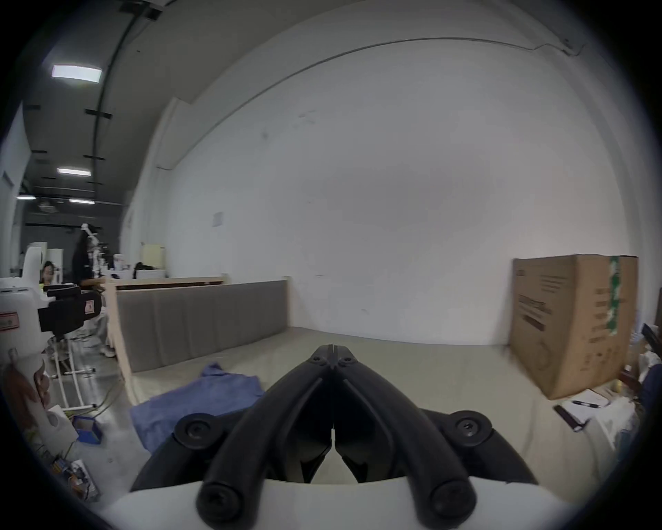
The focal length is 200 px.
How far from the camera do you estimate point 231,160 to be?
6.476 ft

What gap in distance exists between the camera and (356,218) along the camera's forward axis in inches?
49.71

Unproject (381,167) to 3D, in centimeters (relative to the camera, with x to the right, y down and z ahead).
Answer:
(34.0, -64.8, 117.6)

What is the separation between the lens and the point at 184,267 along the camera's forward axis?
2.56m

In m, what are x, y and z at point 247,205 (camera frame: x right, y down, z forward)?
(-0.821, -0.591, 1.773)

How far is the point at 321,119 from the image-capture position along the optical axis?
139.2 centimetres

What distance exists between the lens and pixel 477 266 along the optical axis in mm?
915

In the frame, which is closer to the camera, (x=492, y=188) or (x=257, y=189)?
(x=492, y=188)

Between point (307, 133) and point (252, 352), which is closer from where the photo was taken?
point (252, 352)

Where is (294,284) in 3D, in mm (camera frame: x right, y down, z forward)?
(-282, 148, 1494)

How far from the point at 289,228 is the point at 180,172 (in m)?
3.53

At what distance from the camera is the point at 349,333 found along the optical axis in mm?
1277

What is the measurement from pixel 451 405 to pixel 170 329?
114.7cm

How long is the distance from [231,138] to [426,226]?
2573mm

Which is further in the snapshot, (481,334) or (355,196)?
(355,196)

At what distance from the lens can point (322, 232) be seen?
1382 millimetres

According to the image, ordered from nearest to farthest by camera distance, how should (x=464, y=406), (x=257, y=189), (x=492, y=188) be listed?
(x=464, y=406), (x=492, y=188), (x=257, y=189)

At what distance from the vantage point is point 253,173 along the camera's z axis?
5.766ft

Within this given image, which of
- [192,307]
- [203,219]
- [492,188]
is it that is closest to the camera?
[192,307]

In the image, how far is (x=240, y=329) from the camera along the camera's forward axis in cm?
103.6

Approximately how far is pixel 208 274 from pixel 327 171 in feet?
6.16

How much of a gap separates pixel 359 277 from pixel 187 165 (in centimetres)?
386.0

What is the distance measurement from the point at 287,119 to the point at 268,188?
29.72 inches
